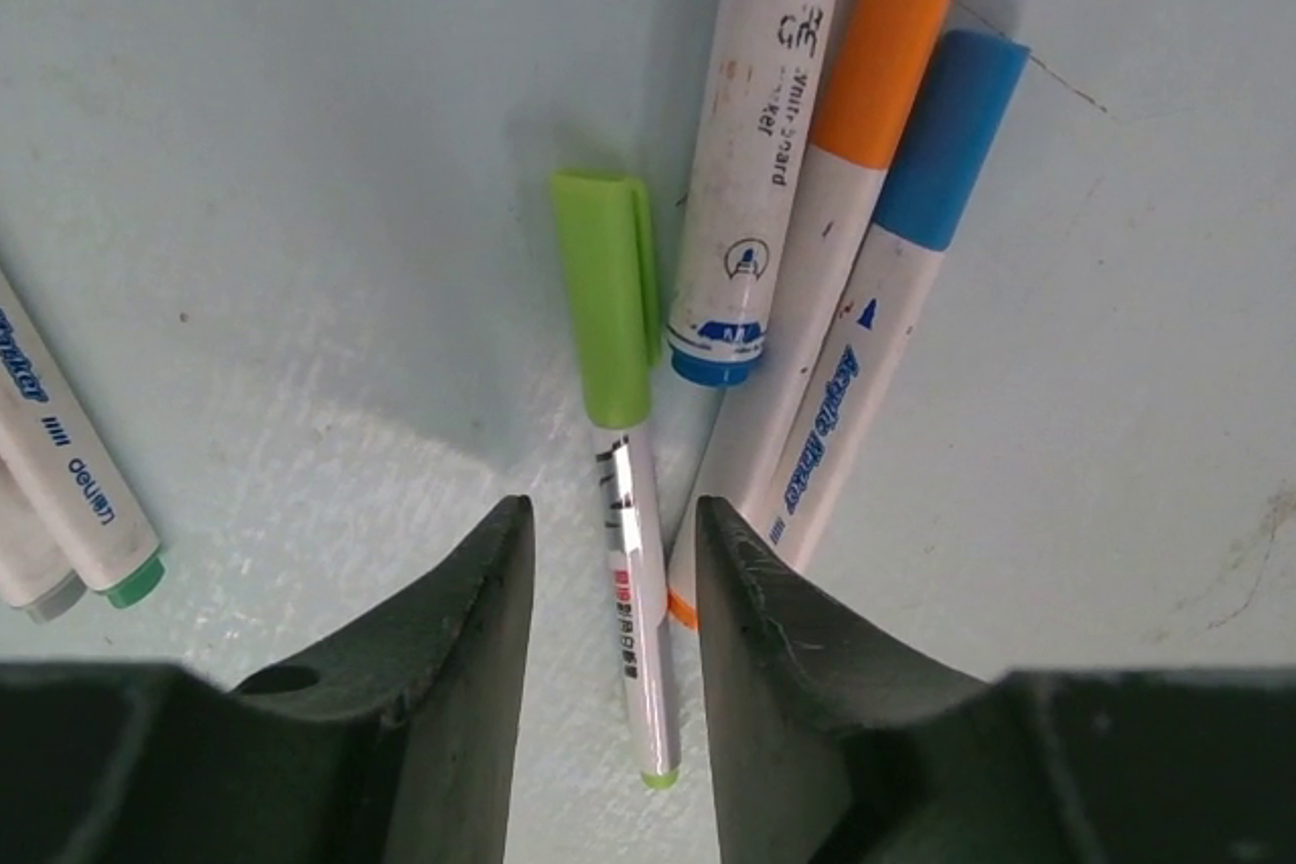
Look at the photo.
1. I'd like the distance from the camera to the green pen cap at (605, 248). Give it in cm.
Around 12.8 centimetres
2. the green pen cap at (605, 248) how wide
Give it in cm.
Around 1.4 centimetres
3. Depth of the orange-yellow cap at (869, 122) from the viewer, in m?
Around 0.122 metres
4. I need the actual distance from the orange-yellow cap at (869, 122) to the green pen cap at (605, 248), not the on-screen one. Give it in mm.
Around 41 millimetres
